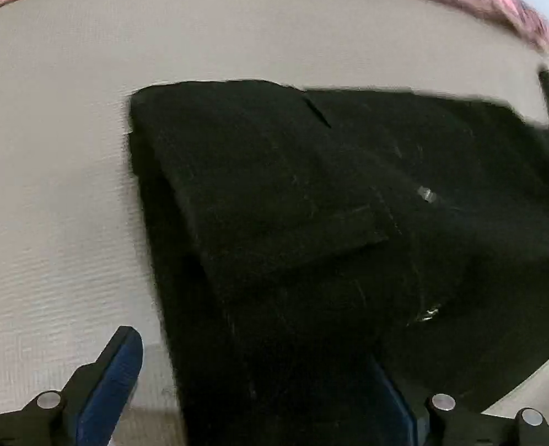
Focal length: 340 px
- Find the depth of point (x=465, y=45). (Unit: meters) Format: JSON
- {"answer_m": 0.369}
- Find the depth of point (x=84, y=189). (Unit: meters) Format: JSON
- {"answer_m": 0.177}
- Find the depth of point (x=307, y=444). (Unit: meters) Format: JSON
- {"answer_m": 0.132}
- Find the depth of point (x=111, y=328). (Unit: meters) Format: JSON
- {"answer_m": 0.147}
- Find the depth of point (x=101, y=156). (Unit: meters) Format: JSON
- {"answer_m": 0.189}
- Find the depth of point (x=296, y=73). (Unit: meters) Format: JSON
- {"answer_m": 0.254}
